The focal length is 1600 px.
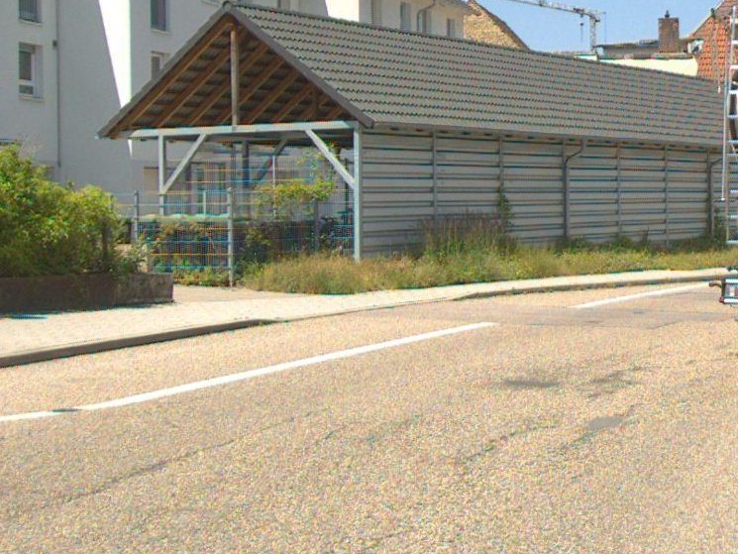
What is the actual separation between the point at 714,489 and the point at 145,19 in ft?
114

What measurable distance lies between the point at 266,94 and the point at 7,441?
76.0 feet

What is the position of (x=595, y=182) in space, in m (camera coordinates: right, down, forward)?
(5.12, -2.03, 35.98)

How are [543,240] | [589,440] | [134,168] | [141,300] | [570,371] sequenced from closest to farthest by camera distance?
[589,440] < [570,371] < [141,300] < [543,240] < [134,168]

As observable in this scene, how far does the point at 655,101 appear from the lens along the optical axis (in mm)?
41559

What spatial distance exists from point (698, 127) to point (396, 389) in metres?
29.4

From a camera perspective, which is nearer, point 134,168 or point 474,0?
point 134,168

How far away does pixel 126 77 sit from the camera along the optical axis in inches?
1631

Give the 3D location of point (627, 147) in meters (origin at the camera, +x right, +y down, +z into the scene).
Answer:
(6.08, -2.91, 37.34)

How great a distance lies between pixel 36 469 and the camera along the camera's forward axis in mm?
9829

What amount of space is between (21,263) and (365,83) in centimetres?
1055

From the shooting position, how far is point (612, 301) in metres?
25.8

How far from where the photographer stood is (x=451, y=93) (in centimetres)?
3227

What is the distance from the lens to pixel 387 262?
1104 inches

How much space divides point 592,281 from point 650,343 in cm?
1091

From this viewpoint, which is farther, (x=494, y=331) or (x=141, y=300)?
(x=141, y=300)

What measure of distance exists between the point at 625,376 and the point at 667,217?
2497 cm

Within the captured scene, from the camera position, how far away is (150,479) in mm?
9376

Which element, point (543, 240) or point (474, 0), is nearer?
point (543, 240)

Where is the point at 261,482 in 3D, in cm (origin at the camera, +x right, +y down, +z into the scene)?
(-60, 110, 926)

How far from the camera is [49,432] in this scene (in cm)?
1145

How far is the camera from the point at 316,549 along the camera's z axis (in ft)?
24.9

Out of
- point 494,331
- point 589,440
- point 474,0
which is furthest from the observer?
point 474,0
